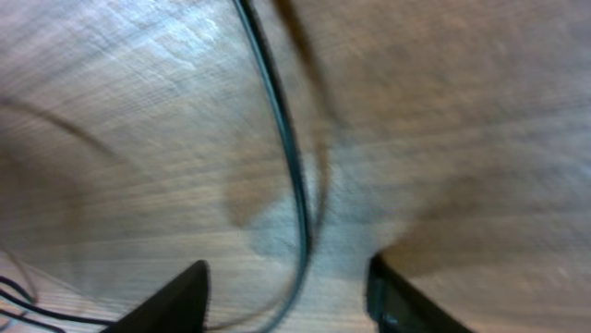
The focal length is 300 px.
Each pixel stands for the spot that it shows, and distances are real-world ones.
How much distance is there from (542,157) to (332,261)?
63mm

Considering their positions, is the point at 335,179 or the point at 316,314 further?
the point at 316,314

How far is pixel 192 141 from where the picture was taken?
8.6 centimetres

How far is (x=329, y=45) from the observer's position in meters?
0.061

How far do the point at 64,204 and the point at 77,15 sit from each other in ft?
0.289

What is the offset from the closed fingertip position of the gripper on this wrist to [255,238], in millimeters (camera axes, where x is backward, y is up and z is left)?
(-8, 10, 13)

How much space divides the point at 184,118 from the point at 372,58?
0.052 m

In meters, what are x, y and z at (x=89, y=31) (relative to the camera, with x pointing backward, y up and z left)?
(-0.075, 0.034, 0.052)

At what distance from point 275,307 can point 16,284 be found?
0.200 m

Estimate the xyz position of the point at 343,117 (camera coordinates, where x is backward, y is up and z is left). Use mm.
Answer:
(-69, 11, -12)

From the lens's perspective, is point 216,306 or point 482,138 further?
point 216,306

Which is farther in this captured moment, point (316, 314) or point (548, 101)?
point (316, 314)

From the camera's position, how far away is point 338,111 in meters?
0.069

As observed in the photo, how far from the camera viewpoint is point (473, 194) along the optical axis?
71mm

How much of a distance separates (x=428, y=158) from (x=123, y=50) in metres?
0.080

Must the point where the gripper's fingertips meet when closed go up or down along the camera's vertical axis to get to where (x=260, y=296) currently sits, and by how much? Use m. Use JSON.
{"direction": "down", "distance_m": 0.019}

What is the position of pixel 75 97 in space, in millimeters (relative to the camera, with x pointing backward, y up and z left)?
(-90, 20, 66)

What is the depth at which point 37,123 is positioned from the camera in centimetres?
10.1

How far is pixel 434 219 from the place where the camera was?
0.078 metres

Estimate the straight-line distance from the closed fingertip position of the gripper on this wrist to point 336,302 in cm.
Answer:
2.8

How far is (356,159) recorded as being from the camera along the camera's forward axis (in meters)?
0.075

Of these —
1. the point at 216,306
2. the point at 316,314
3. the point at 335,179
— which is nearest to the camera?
the point at 335,179

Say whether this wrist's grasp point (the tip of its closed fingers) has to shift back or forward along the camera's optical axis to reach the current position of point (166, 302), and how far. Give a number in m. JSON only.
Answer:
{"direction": "back", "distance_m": 0.030}

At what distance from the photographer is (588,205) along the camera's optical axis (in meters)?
0.065

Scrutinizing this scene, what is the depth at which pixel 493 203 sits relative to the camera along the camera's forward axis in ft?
0.233

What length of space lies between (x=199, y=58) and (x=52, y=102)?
2.30 inches

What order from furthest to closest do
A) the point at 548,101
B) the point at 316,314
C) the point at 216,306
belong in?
the point at 216,306 > the point at 316,314 > the point at 548,101
